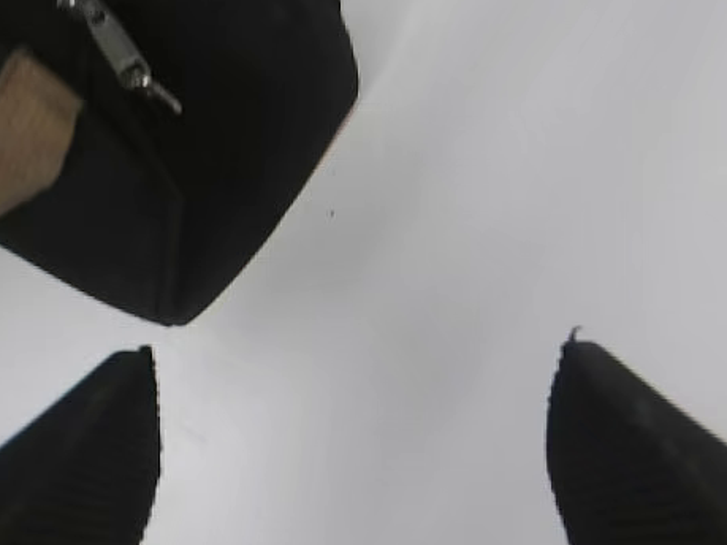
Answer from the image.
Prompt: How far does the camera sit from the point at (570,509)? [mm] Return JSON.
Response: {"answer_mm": 114}

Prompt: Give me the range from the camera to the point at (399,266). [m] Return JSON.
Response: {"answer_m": 0.412}

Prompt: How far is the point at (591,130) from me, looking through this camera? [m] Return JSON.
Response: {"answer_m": 0.420}

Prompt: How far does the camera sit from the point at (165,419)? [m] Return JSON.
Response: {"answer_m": 0.403}

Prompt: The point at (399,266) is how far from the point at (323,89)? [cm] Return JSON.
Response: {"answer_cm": 11.5}

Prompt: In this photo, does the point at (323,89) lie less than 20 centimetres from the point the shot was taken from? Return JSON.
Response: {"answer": false}

